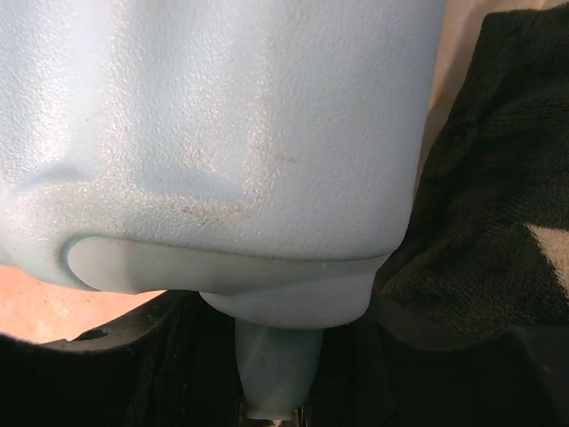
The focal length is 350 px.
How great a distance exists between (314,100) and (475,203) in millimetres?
155

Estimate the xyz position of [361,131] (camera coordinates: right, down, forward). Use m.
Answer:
(0.014, -0.015, 0.062)

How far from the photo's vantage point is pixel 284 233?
64 millimetres

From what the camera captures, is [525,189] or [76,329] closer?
[525,189]

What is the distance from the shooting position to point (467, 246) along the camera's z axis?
0.173 meters

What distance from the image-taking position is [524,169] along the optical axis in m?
0.163

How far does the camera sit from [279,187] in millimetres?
64

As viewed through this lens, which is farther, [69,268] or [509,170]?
[509,170]

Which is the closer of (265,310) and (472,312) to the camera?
(265,310)

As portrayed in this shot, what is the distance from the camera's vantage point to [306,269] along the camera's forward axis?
0.071m

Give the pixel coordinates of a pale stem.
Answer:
(268, 374)

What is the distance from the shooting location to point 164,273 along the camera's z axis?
0.239ft

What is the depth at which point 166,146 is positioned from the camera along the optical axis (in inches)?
2.48

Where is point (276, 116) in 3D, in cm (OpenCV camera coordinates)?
(-0.1, -1.8, 6.2)

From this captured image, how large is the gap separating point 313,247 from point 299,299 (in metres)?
0.016

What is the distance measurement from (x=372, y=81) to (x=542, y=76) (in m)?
0.174

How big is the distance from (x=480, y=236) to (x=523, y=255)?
0.024 meters

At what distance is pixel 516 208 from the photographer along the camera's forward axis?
0.512 feet
